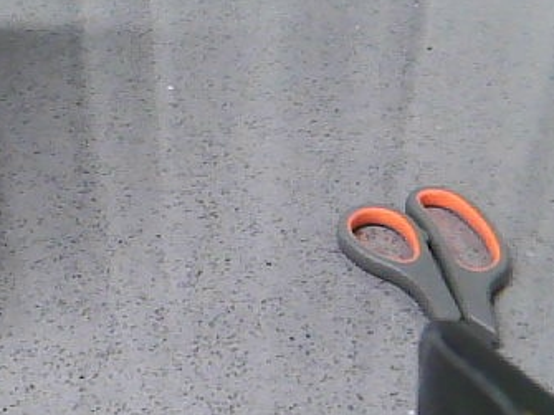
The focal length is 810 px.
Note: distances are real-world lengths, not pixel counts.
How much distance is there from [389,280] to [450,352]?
11.43 inches

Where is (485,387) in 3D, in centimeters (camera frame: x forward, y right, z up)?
(9.6, 2.3, -2.0)

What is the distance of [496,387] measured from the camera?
0.096m

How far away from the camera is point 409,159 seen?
1.566ft

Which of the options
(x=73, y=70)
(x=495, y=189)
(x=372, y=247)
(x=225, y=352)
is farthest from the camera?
(x=73, y=70)

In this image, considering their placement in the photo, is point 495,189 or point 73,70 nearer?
point 495,189

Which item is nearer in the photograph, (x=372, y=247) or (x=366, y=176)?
(x=372, y=247)

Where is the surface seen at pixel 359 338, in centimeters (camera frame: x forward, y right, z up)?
(36.8, 3.6, -5.8)

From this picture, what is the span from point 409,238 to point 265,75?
0.623 feet

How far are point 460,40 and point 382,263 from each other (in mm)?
266

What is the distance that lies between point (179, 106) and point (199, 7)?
0.150m

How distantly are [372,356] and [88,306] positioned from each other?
13.0 centimetres

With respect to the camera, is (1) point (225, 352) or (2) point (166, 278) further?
(2) point (166, 278)

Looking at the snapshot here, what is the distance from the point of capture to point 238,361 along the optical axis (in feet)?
1.159

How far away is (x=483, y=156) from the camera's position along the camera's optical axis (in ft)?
1.586

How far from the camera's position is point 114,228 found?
1.368ft

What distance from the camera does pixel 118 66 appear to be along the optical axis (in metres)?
0.551

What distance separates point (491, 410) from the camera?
0.308ft

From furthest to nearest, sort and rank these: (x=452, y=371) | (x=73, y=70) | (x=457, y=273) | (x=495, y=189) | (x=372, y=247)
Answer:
(x=73, y=70)
(x=495, y=189)
(x=372, y=247)
(x=457, y=273)
(x=452, y=371)

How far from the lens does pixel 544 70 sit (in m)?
0.567

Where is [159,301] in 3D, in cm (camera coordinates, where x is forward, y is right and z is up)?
(37.8, -5.5, -4.4)

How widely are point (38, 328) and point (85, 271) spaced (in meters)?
0.040

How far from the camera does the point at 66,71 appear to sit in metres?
0.544
